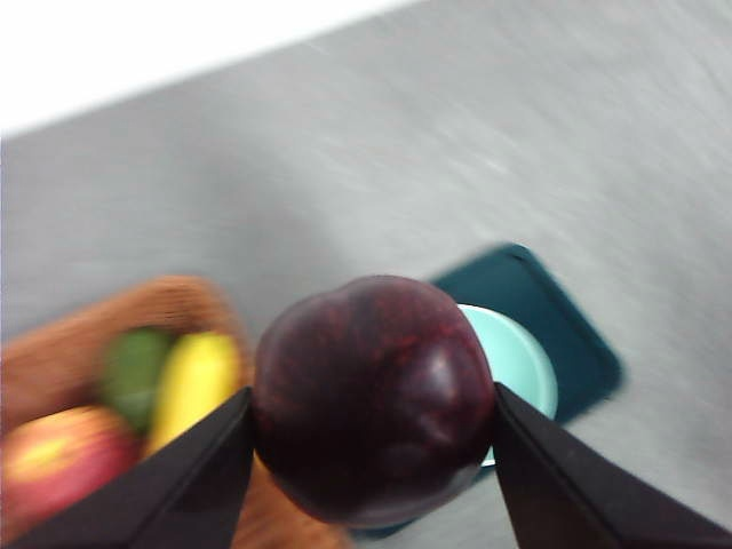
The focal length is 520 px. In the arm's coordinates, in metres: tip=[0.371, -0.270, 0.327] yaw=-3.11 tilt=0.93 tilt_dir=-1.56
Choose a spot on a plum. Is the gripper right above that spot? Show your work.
Plum: pixel (373, 394)
Spot straight below the gripper: (378, 399)
Error right in the picture ≈ -0.002 m
Error up in the picture ≈ -0.008 m
Picture right, in the arm's axes = (cos(yaw), sin(yaw)) = (cos(-3.11), sin(-3.11)) = (-1.000, -0.032)
Picture up, in the arm's axes = (-sin(yaw), cos(yaw)) = (0.032, -1.000)
Move = error right * picture right + error up * picture up = -0.002 * (-1.000, -0.032) + (-0.008) * (0.032, -1.000) = (0.002, 0.008) m
New position = tip + move = (0.371, -0.270) + (0.002, 0.008) = (0.373, -0.262) m
Length of the move = sqrt(0.002^2 + 0.008^2) = 0.008 m
Lined up (within 0.02 m)? 0.008 < 0.02, so yes
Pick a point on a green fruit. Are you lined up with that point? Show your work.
Green fruit: pixel (136, 372)
Spot straight below the gripper: (378, 399)
Error right in the picture ≈ -0.164 m
Error up in the picture ≈ 0.100 m
Picture right, in the arm's axes = (cos(yaw), sin(yaw)) = (cos(-3.11), sin(-3.11)) = (-1.000, -0.032)
Picture up, in the arm's axes = (-sin(yaw), cos(yaw)) = (0.032, -1.000)
Move = error right * picture right + error up * picture up = -0.164 * (-1.000, -0.032) + 0.100 * (0.032, -1.000) = (0.167, -0.095) m
New position = tip + move = (0.371, -0.270) + (0.167, -0.095) = (0.538, -0.365) m
Length of the move = sqrt(0.167^2 + (-0.095)^2) = 0.192 m
Lined up (within 0.02 m)? 0.192 >= 0.02, so no
